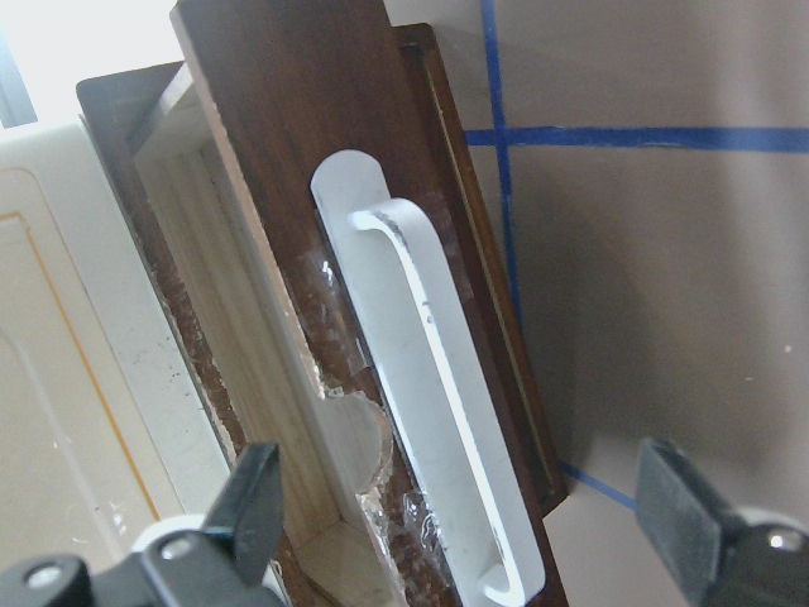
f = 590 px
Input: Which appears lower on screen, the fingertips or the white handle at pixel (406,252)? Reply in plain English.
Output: The fingertips are lower in the photo.
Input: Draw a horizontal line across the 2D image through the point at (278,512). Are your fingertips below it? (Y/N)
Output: N.
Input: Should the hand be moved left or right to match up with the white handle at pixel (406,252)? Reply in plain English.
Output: It's left for the white handle at pixel (406,252).
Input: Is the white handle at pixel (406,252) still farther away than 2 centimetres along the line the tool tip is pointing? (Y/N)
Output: Y
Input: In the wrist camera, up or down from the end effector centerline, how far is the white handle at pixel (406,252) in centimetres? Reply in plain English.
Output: The white handle at pixel (406,252) is 4.7 centimetres up.
